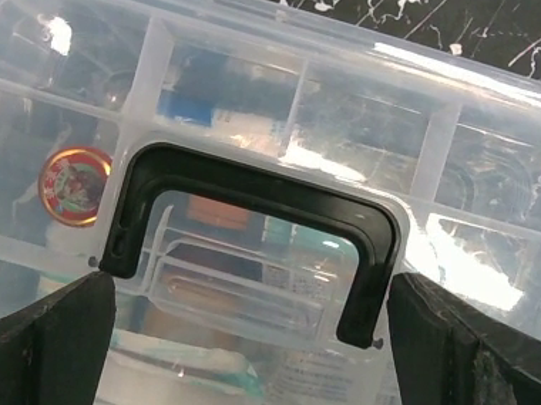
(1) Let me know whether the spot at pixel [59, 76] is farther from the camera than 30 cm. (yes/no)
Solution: no
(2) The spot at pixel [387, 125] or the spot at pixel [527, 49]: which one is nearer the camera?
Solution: spot at pixel [387, 125]
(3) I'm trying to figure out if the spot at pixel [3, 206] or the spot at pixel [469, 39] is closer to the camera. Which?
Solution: spot at pixel [3, 206]
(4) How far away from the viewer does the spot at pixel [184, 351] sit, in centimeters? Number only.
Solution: 16.4
